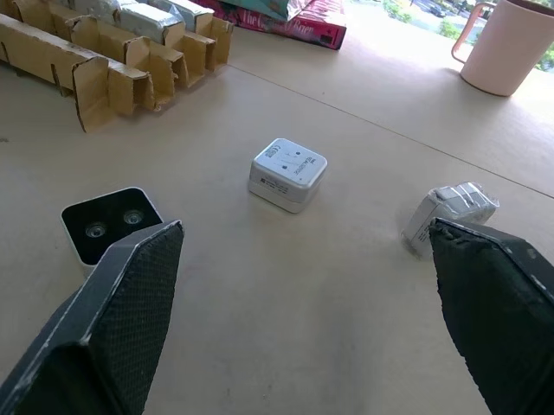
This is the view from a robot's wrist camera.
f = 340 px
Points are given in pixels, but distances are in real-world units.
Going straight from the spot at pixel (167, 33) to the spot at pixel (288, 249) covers 7.6 inches.
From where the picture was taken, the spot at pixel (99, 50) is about 10.4 inches away.
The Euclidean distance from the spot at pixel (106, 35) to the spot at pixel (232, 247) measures 7.8 inches.
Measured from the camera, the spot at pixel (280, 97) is 12.8 inches away.
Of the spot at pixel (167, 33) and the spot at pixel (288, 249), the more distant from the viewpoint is the spot at pixel (167, 33).
